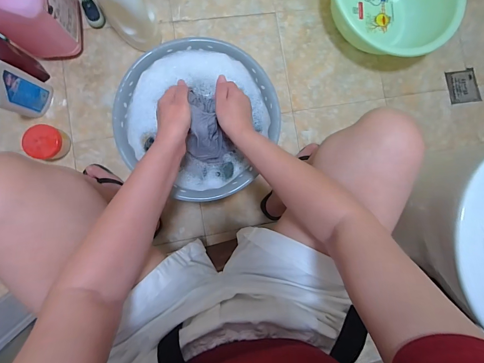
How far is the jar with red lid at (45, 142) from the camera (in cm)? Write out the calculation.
Edge pixels: (21, 142), (70, 142)
Actual span ≈ 10.6 cm
Span in pixels = 70 − 21 = 49 px
Focal length ≈ 280 px
Distance from the camera = focal length × actual span ÷ span in pixels = 280 × 10.6 ÷ 49 = 60.6 cm
